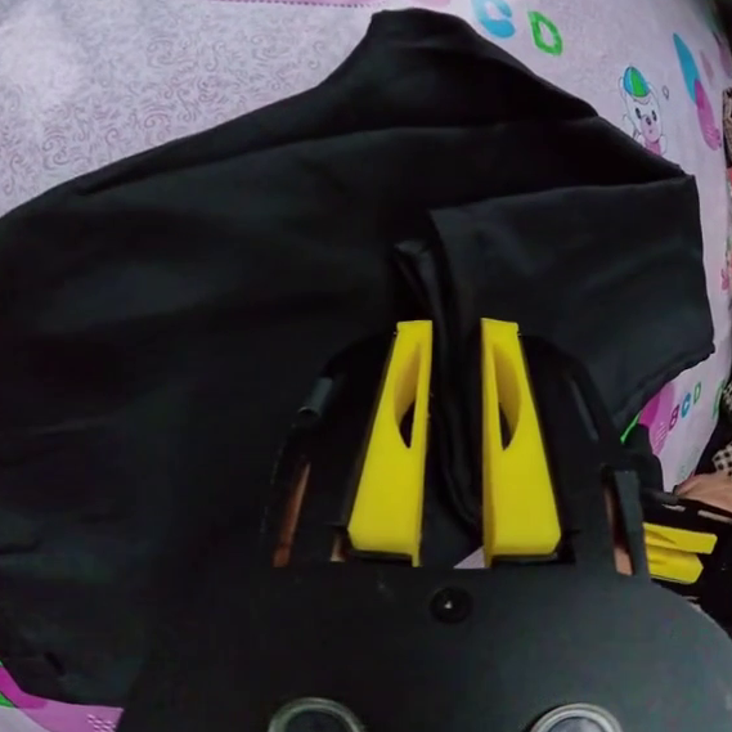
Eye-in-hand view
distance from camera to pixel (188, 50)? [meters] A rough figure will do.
0.12 m from the camera.

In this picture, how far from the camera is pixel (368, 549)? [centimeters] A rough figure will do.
Estimated at 7 cm.

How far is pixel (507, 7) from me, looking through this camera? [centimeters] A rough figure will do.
Looks like 16 cm.

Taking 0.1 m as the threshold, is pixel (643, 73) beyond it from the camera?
yes

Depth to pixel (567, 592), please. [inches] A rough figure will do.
Approximately 2 in.

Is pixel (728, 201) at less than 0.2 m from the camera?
no

